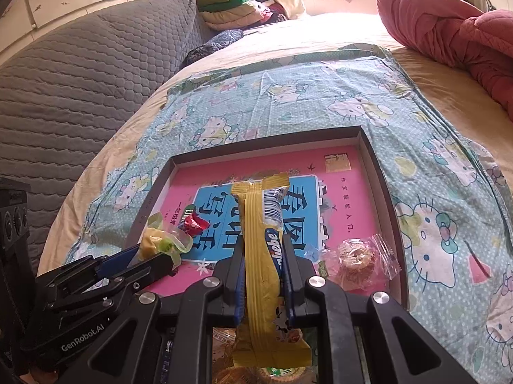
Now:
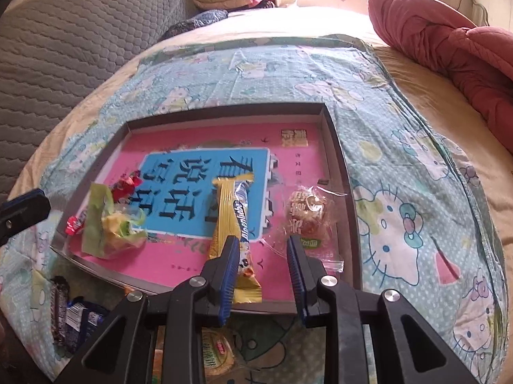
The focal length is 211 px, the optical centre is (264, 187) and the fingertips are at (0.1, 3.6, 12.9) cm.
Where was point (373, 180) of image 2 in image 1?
[411, 195]
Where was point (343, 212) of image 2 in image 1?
[389, 229]
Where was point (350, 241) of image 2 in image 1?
[396, 256]
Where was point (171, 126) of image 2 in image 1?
[216, 159]
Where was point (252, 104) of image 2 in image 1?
[293, 133]
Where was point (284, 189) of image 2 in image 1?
[336, 213]
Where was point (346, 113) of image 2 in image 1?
[380, 130]
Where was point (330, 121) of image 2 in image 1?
[368, 143]
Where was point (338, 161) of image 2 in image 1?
[380, 181]
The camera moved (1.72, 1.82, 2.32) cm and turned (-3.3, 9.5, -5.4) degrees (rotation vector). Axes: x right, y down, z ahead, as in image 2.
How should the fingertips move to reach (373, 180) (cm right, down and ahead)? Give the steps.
Match in image 1: (411, 195)
Lens distortion: too large to triangulate
Estimated depth ≈ 19.8 cm
Right of the camera ≈ 11.2 cm
Down from the camera ≈ -0.8 cm
From the fingertips = (right, down, depth) - fingertips = (11.2, -0.8, 19.8) - (0.1, 3.6, 12.9) = (11.1, -4.4, 6.9) cm
Between the fingers? no
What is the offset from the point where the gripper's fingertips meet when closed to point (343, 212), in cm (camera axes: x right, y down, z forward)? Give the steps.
Match in image 1: (389, 229)
Lens distortion: too large to triangulate
Estimated depth ≈ 15.8 cm
Right of the camera ≈ 6.2 cm
Down from the camera ≈ 1.9 cm
From the fingertips = (right, down, depth) - fingertips = (6.2, 1.9, 15.8) - (0.1, 3.6, 12.9) = (6.1, -1.7, 2.9) cm
Between the fingers? no
